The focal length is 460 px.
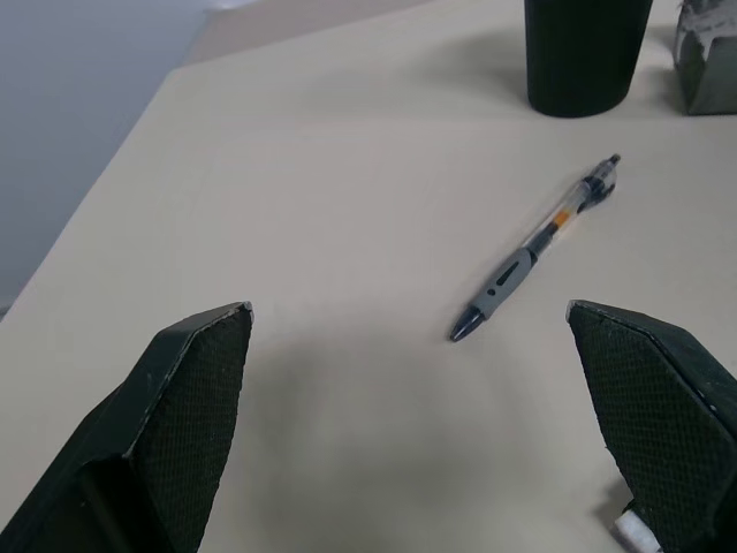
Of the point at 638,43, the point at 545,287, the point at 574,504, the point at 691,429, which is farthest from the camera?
the point at 638,43

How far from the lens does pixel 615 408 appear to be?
84mm

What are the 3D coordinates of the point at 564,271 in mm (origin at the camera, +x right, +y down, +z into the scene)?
(84, -3, 197)

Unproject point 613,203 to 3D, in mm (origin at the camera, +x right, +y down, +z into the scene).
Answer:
(117, -36, 217)

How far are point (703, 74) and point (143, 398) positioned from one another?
299 mm

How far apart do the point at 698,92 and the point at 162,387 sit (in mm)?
296

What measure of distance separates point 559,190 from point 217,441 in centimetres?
21.0

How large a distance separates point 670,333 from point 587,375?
25 mm

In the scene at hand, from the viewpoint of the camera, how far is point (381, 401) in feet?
0.551

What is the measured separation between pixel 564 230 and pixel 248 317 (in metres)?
0.165

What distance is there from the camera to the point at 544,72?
0.267 metres

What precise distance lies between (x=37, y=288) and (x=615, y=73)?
0.370 metres

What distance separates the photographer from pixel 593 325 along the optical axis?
9.3cm

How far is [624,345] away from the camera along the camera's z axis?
0.081 m

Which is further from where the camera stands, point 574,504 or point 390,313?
point 390,313

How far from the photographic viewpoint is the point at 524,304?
190mm

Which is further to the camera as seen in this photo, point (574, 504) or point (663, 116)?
point (663, 116)

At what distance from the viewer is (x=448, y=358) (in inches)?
7.04

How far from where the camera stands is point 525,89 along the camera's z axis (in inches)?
12.05

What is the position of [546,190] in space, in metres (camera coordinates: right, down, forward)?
(0.090, -0.045, 0.233)

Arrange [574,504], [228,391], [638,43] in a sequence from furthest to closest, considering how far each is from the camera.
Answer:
[638,43]
[574,504]
[228,391]

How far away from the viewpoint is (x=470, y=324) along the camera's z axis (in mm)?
183
